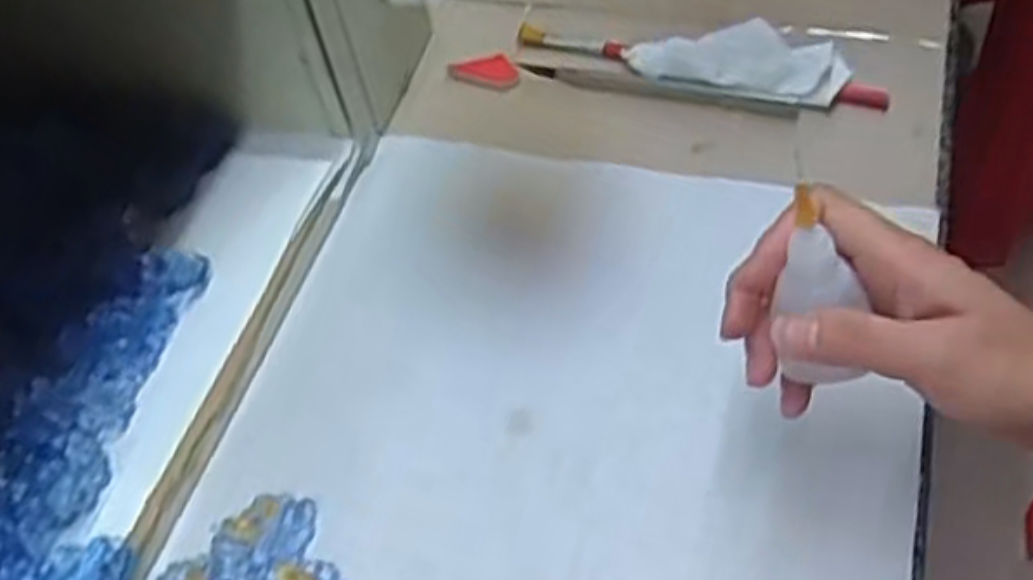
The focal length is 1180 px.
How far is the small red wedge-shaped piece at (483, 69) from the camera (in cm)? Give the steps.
Edges: (447, 72), (520, 72)
Physical size ≈ 3.8 cm
Apparent size = 520 - 447 = 73 px
Depth = focal length · physical size / apparent size = 1180 · 3.8 / 73 = 61.4 cm
